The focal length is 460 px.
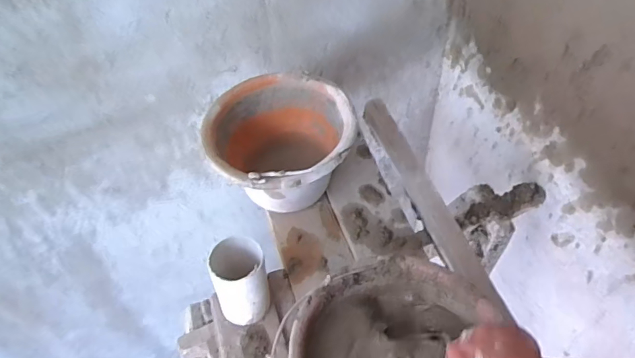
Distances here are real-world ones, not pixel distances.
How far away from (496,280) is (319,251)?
2.019ft

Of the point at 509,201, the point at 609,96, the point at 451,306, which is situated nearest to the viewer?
the point at 451,306

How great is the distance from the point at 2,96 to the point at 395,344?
2.669 feet

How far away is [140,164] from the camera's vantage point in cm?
104.5

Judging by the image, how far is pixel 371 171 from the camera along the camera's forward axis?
91.1cm

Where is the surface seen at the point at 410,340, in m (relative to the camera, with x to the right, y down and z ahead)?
(0.112, 0.194, 0.554)

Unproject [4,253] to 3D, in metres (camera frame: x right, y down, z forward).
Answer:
(-0.803, 0.190, 1.184)

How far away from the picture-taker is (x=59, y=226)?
1138 millimetres

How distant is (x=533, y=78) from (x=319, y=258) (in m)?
0.50

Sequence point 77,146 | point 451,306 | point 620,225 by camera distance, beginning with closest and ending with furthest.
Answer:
point 451,306 < point 620,225 < point 77,146

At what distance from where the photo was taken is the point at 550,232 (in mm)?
921

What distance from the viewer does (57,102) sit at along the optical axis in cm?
89.0

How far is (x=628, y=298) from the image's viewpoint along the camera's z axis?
0.78 metres

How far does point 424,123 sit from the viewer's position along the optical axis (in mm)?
1265

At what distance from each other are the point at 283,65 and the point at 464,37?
0.41 meters

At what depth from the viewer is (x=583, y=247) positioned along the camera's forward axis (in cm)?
84.7

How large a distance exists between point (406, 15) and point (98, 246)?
97.2 centimetres

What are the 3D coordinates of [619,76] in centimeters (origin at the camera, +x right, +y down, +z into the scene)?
(42.3, -14.3, 64.7)

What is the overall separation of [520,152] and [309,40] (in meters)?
0.49

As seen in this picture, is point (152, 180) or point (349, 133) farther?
point (152, 180)

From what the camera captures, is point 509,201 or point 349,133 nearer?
point 349,133

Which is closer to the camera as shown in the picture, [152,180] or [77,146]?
[77,146]

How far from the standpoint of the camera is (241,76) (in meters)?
0.96
